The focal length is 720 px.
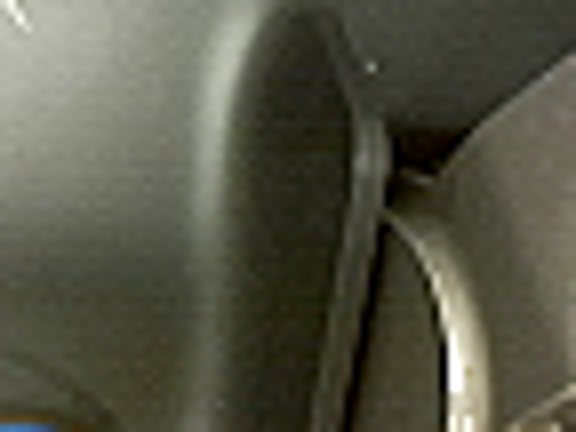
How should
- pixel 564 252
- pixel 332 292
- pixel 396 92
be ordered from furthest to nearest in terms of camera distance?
1. pixel 396 92
2. pixel 332 292
3. pixel 564 252

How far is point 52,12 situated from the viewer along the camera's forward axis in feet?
0.707

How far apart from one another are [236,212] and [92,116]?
0.052 m

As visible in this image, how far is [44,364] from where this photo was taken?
214 millimetres

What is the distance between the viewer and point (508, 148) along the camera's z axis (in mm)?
190

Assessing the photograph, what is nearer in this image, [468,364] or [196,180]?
[468,364]

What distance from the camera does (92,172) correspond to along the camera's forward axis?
0.220m

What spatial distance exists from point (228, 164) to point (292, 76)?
3.4 cm

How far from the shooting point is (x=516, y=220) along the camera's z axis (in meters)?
0.182

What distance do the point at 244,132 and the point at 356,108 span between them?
39 millimetres

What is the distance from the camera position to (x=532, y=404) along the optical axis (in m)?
0.169

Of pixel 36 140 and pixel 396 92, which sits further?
pixel 396 92

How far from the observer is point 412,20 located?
0.949 feet

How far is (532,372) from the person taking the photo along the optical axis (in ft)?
0.557

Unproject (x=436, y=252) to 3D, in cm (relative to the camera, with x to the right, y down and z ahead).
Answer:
(4.1, 1.0, 19.8)

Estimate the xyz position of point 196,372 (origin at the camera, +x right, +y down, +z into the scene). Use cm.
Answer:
(-3.0, 5.0, 22.9)

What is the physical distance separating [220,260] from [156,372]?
4.1 cm

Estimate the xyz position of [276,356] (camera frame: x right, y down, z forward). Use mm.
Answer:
(-4, 45, 227)

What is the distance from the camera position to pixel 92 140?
22.0 cm

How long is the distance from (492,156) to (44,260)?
0.434ft

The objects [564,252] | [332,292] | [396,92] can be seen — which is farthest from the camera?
[396,92]

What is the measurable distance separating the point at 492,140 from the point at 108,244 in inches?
4.60
